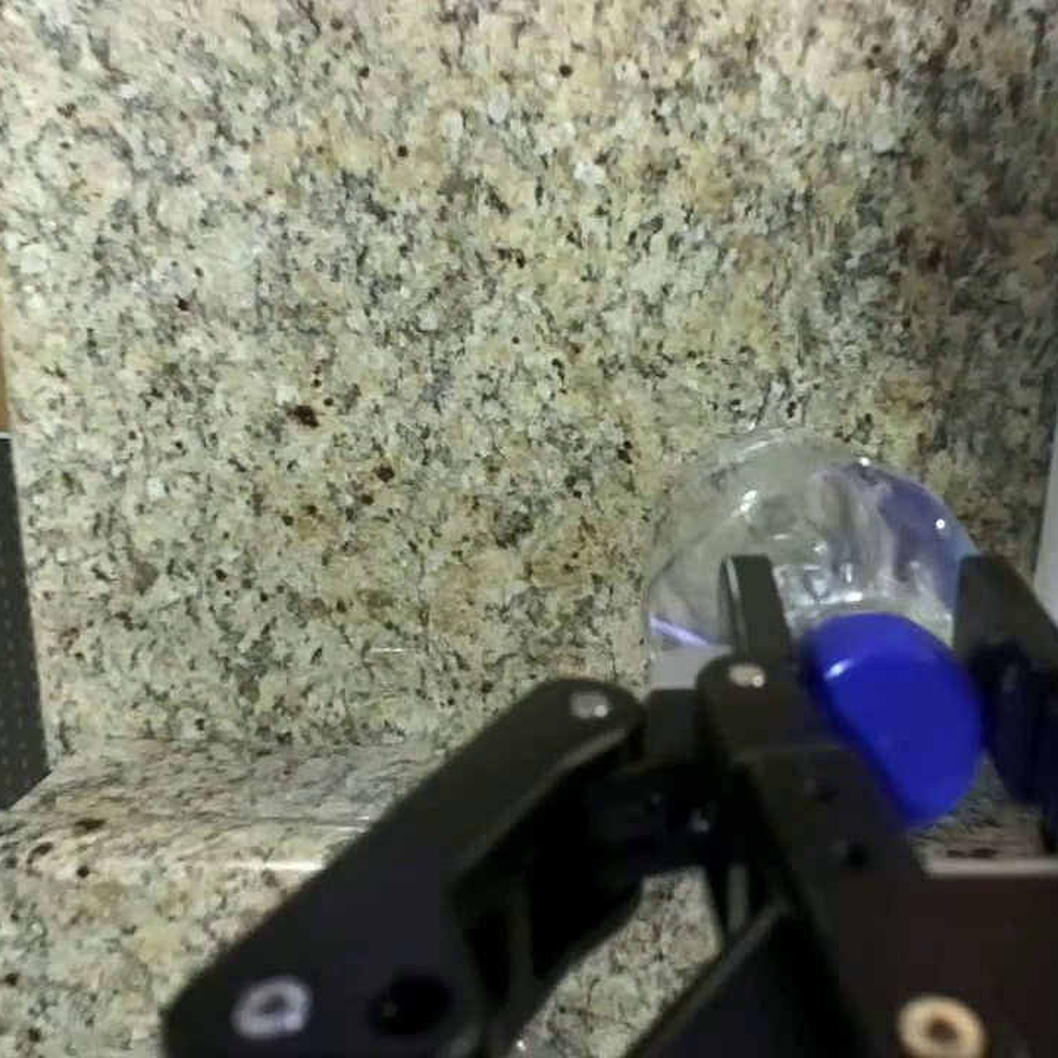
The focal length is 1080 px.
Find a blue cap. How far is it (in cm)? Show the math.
Position in the image: (907, 720)
Edges: (834, 616), (969, 790)
Span in pixels = √((969 - 834)² + (790 - 616)²) = 220 px
True span ≈ 3.1 cm
Distance = focal length · true span / span in pixels = 1080 · 3.1 / 220 = 15.2 cm
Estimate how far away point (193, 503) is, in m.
0.478
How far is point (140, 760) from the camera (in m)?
0.479
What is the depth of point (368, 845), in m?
0.097
